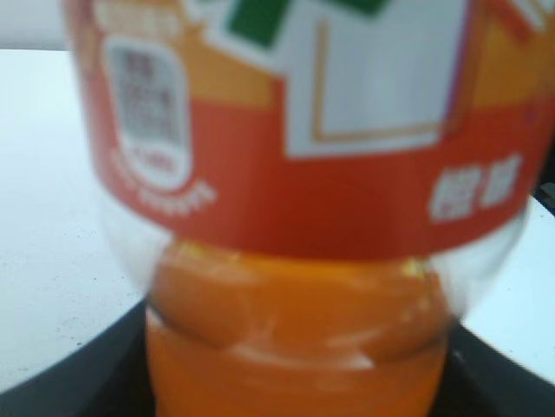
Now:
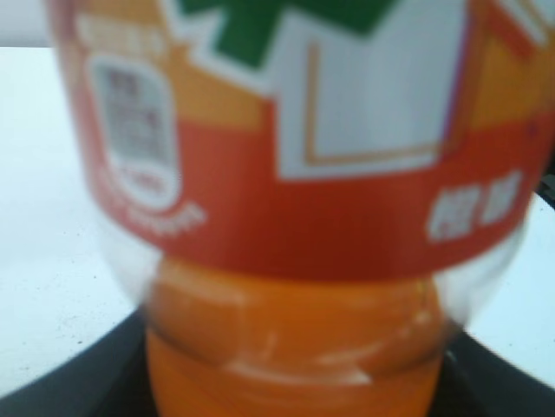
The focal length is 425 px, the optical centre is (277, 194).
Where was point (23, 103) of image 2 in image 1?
[30, 103]
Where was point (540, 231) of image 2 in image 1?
[542, 231]
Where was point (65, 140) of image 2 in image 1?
[71, 138]
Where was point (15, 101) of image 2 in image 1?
[22, 100]
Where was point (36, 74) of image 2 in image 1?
[43, 74]
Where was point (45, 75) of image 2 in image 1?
[52, 75]
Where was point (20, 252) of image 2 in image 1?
[26, 245]
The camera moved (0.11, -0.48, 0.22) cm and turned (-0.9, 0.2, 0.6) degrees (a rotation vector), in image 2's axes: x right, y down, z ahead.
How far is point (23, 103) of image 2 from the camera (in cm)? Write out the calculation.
In image 1: (30, 103)
Lens distortion: small
With the camera's turn undone = (30, 103) rotated by (0.9, -0.2, -0.6) degrees = (26, 98)
Parallax in y = 98 - 103 = -5 px, too small to triangulate
Depth by eye ~ 32.5 cm
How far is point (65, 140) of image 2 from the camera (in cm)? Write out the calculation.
In image 1: (71, 138)
Lens distortion: small
With the camera's turn undone = (71, 138) rotated by (0.9, -0.2, -0.6) degrees = (68, 133)
Parallax in y = 133 - 140 = -7 px, too small to triangulate
Depth by eye ~ 28.0 cm
